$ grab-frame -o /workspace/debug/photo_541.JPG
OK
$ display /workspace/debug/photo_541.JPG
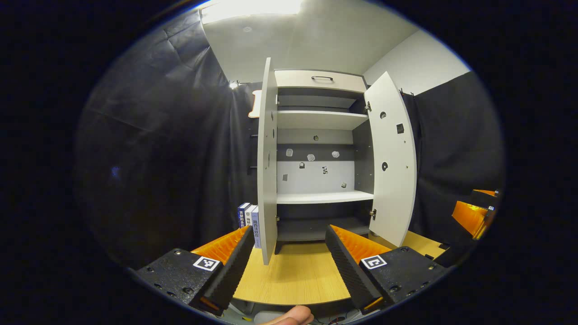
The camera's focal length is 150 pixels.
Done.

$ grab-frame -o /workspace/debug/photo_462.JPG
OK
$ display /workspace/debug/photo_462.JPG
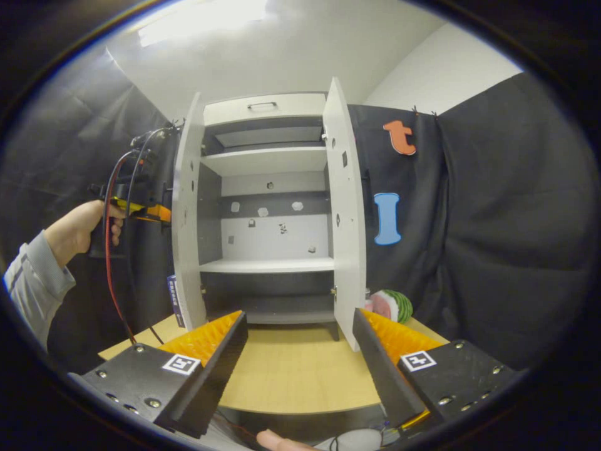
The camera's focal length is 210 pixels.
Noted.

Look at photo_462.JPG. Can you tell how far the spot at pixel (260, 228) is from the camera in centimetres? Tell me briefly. About 90 cm.
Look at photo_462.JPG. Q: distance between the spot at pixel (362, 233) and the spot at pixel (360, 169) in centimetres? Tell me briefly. Looks like 74 cm.
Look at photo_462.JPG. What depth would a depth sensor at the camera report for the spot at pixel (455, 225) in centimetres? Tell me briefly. Estimated at 90 cm.
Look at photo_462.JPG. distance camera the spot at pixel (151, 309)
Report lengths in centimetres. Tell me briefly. About 83 cm from the camera.
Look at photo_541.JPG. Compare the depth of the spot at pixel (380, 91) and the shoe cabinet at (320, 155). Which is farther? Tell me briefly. The more distant is the shoe cabinet at (320, 155).
